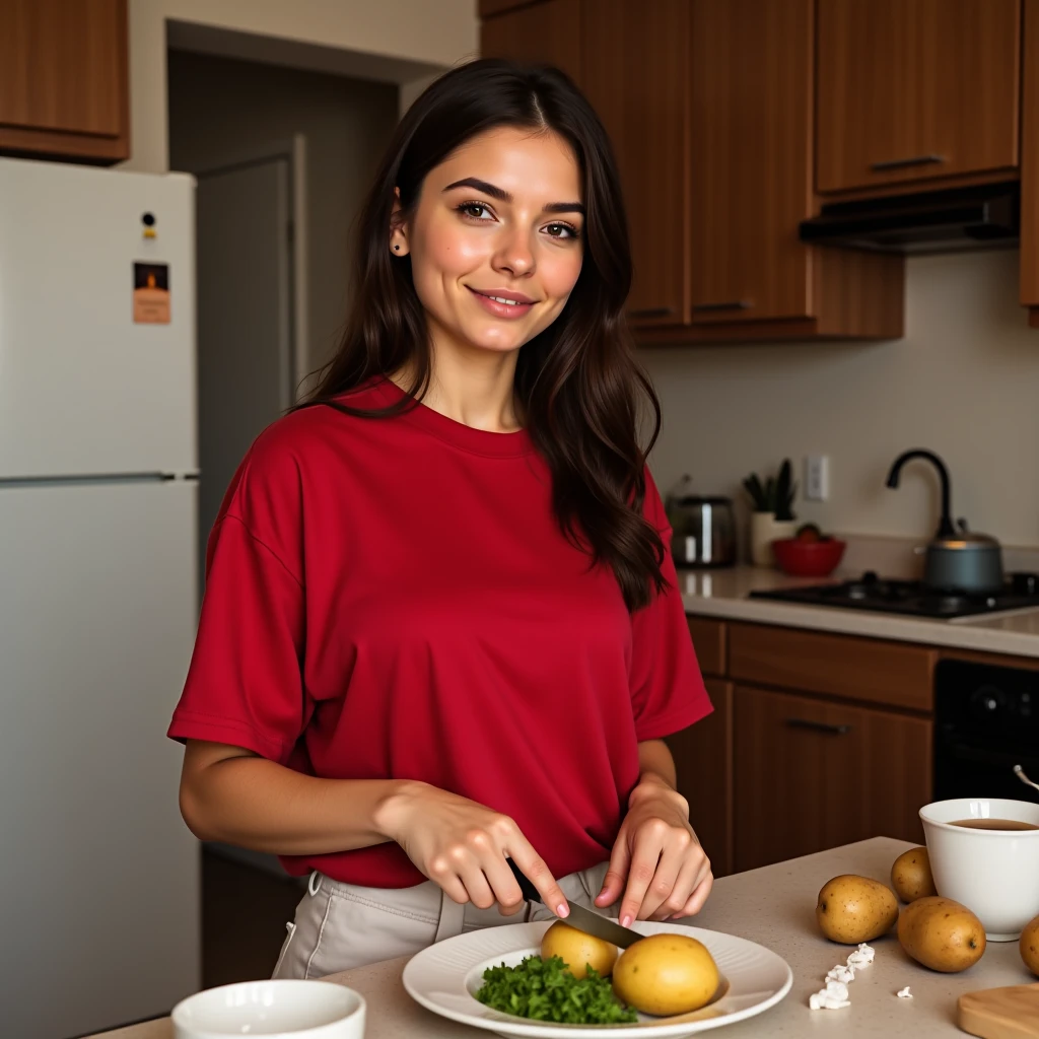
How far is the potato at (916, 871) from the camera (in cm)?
118.8
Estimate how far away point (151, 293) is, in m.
2.94
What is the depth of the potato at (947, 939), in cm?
104.0
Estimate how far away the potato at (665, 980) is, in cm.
95.3
